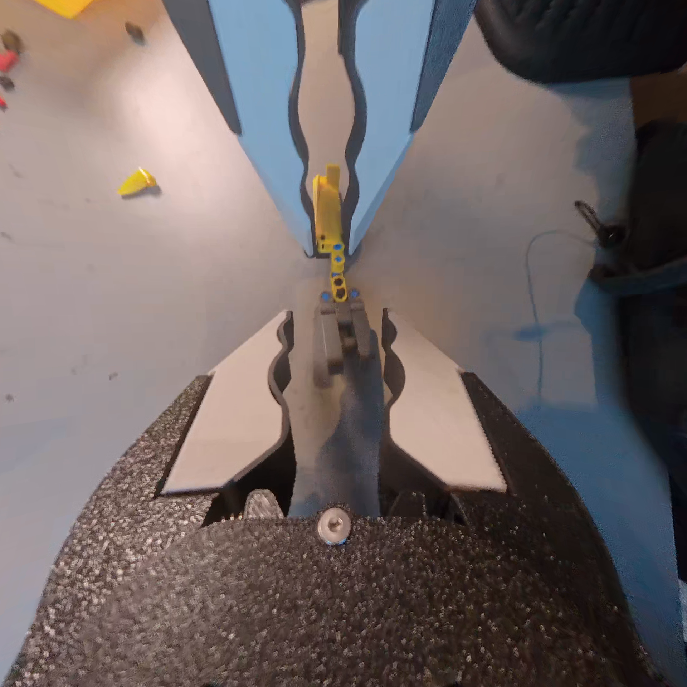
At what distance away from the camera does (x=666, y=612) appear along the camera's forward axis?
0.149m

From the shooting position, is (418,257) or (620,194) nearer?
(418,257)

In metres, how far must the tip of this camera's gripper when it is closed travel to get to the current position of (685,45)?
0.357

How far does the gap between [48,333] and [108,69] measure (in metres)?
0.193

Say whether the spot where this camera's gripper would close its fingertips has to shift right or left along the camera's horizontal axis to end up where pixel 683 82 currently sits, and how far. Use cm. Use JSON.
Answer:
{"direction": "right", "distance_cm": 28.0}

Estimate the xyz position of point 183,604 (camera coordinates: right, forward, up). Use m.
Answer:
(-0.024, 0.043, -0.039)

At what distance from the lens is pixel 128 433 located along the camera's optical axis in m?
0.152

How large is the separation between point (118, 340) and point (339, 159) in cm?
18.1

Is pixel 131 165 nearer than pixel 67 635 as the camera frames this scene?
No

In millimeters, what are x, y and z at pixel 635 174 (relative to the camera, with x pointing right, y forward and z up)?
(213, 210, 123)

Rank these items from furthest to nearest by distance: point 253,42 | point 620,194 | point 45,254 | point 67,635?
point 620,194
point 45,254
point 253,42
point 67,635

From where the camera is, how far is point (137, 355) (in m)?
0.161

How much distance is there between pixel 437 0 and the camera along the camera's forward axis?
8.7 centimetres

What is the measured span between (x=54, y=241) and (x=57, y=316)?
0.048 meters

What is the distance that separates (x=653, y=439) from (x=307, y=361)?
19.2 centimetres

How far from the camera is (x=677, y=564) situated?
0.154 m

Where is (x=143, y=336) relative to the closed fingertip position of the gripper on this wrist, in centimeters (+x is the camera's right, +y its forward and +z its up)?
(-11.4, 1.1, -1.1)

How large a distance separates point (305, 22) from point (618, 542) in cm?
40.7

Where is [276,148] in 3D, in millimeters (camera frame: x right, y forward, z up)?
(-26, 113, 76)

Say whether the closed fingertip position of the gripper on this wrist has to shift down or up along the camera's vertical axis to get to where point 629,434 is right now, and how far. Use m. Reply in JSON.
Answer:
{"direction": "down", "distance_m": 0.068}

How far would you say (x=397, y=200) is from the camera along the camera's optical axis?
0.640 ft

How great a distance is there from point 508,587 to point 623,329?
0.673 feet

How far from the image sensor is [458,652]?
0.039 m

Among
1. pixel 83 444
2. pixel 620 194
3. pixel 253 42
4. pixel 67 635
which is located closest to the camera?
pixel 67 635

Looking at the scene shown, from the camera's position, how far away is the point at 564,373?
0.573 ft

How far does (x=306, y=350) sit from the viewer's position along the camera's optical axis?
6.63 inches
